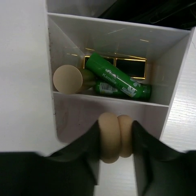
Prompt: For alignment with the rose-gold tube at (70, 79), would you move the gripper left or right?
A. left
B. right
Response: A

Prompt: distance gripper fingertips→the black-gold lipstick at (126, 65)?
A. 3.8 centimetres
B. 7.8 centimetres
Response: B

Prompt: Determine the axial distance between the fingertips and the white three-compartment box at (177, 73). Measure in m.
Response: 0.011 metres

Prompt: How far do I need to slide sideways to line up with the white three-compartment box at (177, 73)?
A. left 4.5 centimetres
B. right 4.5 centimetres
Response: B

